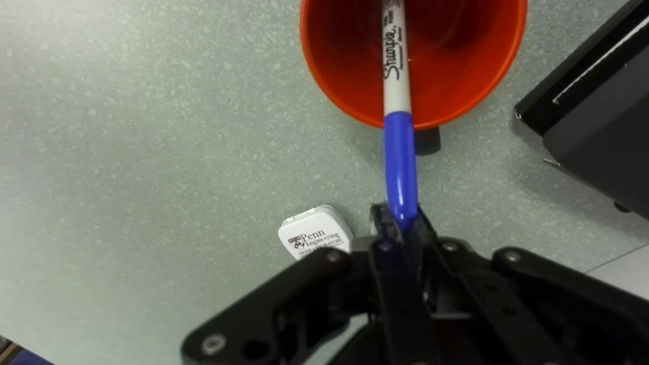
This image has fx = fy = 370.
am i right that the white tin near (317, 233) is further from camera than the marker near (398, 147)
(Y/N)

Y

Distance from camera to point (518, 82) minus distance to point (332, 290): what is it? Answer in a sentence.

The camera's distance to point (518, 82) is greater than its distance to point (332, 290) by 12.0 cm.

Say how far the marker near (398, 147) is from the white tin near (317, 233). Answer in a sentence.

The segment joining the marker near (398, 147) and the white tin near (317, 233) has a length of 17.6 cm.

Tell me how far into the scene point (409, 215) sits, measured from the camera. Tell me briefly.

The camera depth at point (409, 215) is 15.4 cm.

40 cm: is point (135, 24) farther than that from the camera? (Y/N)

N

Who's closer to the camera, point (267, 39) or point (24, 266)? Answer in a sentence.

Between point (267, 39) and point (24, 266), the one closer to the camera is point (267, 39).

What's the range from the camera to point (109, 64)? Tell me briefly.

From the lens, point (109, 64) is about 29.0 cm away.

